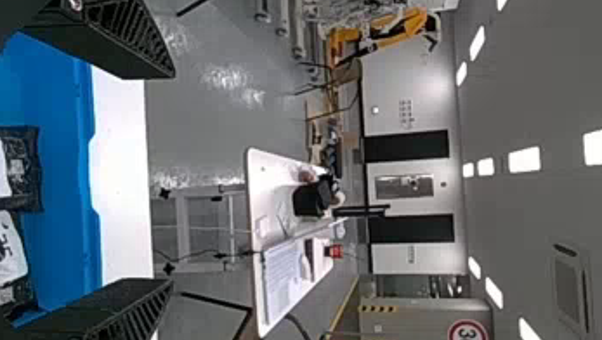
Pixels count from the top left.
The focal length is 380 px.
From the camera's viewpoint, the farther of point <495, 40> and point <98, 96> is point <495, 40>.
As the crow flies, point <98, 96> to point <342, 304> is 21.9 ft.
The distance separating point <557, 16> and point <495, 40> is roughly 7.5 ft.
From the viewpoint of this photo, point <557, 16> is 12.4 ft away.
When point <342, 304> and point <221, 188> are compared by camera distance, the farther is point <342, 304>.
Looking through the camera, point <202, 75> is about 7.7 ft away.
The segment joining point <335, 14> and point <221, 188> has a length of 15.3 ft.
